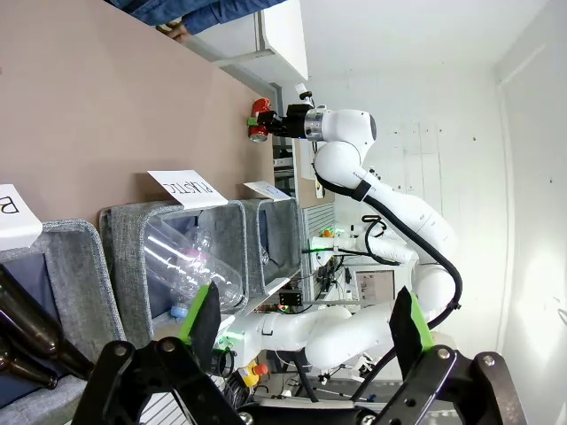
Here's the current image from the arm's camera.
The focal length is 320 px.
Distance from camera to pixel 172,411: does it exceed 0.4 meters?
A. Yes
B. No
A

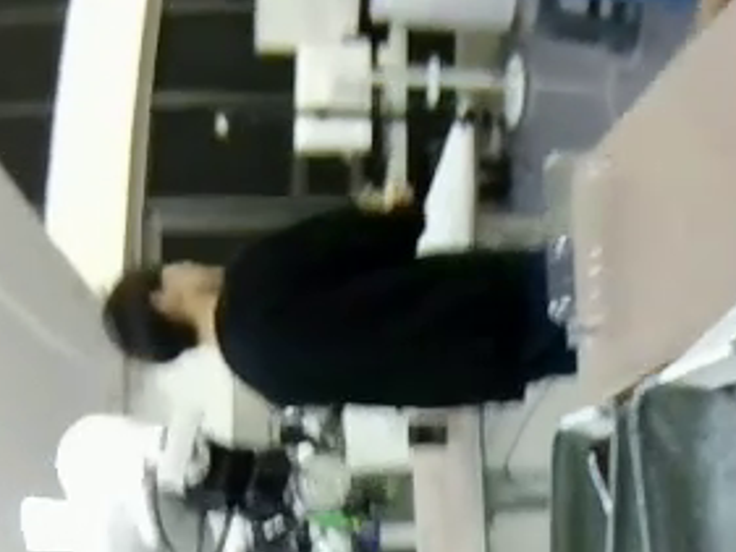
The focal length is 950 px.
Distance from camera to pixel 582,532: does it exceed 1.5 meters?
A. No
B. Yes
A

